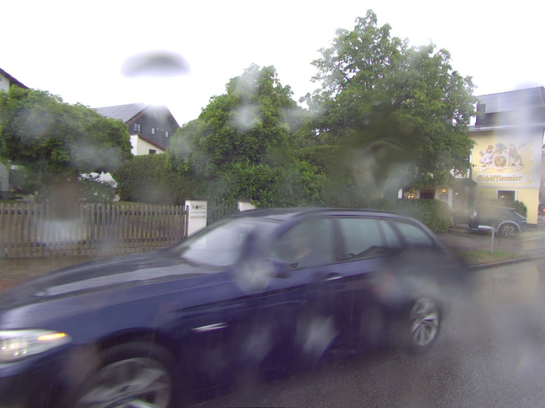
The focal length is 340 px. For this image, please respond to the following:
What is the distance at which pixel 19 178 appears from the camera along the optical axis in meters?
29.4

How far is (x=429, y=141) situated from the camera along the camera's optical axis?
13757mm

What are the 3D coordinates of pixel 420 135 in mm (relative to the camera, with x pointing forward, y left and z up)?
(13121, -5675, 2540)

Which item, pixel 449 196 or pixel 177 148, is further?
pixel 449 196

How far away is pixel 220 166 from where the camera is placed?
980cm

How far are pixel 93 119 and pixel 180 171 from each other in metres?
3.14

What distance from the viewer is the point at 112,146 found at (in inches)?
422

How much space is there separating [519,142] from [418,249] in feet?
85.5

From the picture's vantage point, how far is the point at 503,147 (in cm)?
2461

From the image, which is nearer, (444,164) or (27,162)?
(27,162)

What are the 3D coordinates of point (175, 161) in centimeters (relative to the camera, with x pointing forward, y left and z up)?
(1071, 312, 132)

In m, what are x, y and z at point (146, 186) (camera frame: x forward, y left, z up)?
(20.89, 7.97, 1.07)

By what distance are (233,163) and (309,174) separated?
2977mm

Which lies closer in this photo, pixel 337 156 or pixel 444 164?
pixel 337 156

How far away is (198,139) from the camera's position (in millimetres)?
9393

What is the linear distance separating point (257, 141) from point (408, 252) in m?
6.67

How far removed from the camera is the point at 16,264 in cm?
650

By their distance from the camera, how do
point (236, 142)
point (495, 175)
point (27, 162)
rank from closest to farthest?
point (236, 142)
point (27, 162)
point (495, 175)

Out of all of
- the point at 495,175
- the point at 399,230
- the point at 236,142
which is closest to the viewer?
the point at 399,230

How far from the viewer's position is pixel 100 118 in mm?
10624

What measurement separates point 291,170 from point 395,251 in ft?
22.3

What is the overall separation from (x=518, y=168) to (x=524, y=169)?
33cm

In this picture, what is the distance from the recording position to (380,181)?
1445cm
